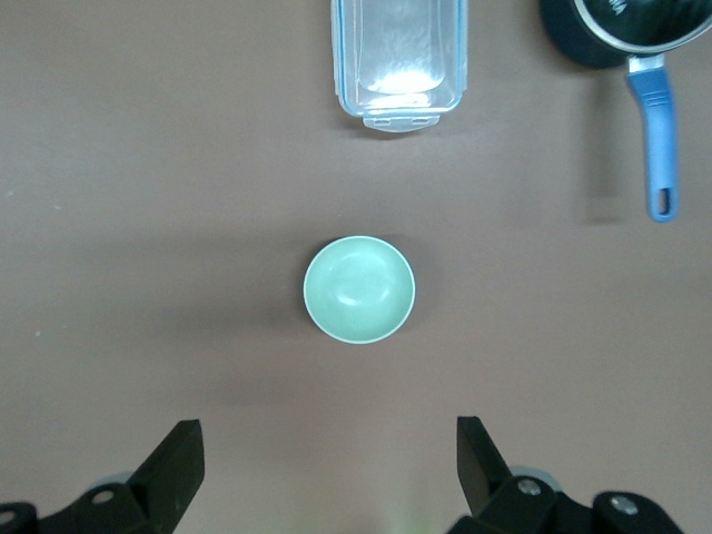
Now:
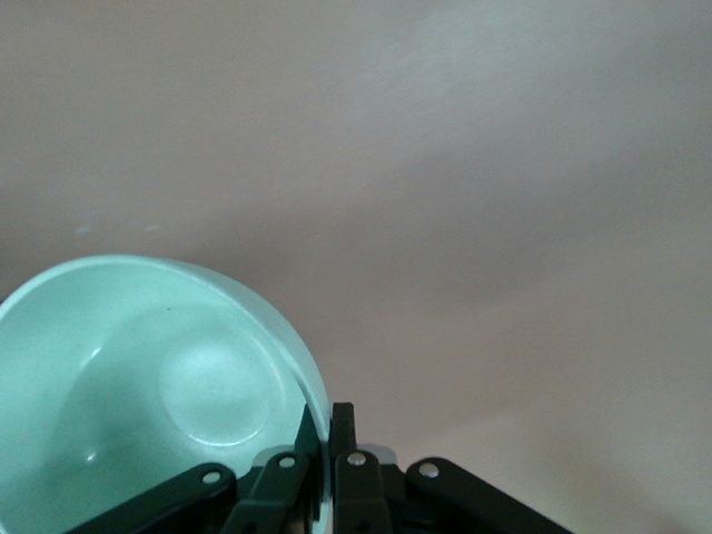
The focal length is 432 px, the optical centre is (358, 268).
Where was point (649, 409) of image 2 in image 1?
[356, 431]
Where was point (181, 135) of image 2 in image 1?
[97, 157]
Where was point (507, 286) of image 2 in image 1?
[277, 317]
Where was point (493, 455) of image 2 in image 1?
[245, 430]
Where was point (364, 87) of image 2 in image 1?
[216, 166]
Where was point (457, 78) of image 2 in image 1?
[273, 179]
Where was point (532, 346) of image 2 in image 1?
[286, 362]
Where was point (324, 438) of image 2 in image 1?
on the gripper
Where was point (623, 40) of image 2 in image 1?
[378, 190]
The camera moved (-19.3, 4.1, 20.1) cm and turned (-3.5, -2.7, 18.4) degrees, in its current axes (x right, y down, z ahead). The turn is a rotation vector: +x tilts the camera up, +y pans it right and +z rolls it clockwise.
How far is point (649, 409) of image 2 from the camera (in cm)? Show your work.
Same point in image 1: (356, 431)
Lens distortion: small
Corrected for the turn = (356, 431) rotated by (3.5, 2.7, -18.4) degrees = (422, 392)
Shift in x = 422 − 649 = -227 px
Pixels from centre = 422 − 358 = 64 px
Depth = (focal length × move right − pixels from centre × move ahead) ÷ shift = (432 × (-19.3) − 64 × 20.1) ÷ (-227) = (-8337.6 − 1286.4) ÷ (-227) = -9624 ÷ (-227) = 42.4 cm
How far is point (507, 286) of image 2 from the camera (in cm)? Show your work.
Same point in image 1: (277, 317)
Lens distortion: small
Corrected for the turn = (277, 317) rotated by (3.5, 2.7, -18.4) degrees = (313, 310)
Shift in x = 313 − 507 = -194 px
Pixels from centre = 313 − 358 = -45 px
Depth = (focal length × move right − pixels from centre × move ahead) ÷ shift = (432 × (-19.3) − (-45) × 20.1) ÷ (-194) = (-8337.6 − (-904.5)) ÷ (-194) = -7433.1 ÷ (-194) = 38.3 cm
